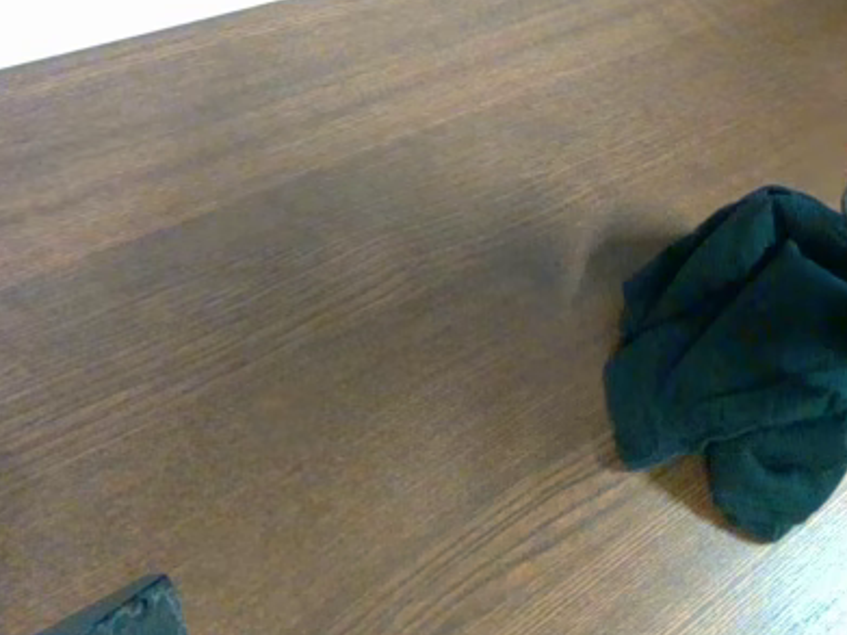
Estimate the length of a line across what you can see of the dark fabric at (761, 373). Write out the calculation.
Real size ≈ 16.6 cm
Edges: (659, 254), (845, 471)
Size in the image = √((845 − 659)² + (471 − 254)²) = 286 px
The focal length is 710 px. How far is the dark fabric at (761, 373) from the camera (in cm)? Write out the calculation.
Distance = focal length × real size / size in the image = 710 × 16.6 / 286 = 41.2 cm
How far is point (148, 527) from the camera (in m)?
0.32
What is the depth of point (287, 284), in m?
0.40
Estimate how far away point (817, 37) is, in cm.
62.4
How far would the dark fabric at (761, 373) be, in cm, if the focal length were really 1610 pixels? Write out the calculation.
Distance = focal length × real size / size in the image = 1610 × 16.6 / 286 = 93.4 cm
